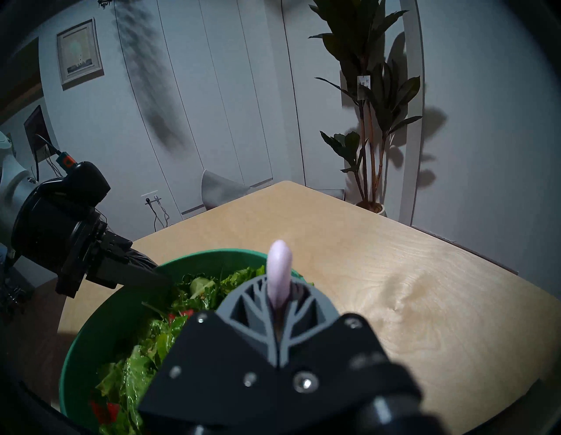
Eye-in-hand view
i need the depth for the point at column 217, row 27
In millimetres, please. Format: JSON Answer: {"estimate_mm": 1796}
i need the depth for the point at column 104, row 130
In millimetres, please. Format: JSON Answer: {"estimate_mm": 1658}
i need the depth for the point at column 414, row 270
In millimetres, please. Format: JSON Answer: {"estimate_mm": 265}
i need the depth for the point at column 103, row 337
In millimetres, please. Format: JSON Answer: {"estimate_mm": 183}
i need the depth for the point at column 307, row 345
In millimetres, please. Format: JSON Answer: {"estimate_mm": 66}
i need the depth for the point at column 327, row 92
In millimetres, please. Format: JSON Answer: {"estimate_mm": 1704}
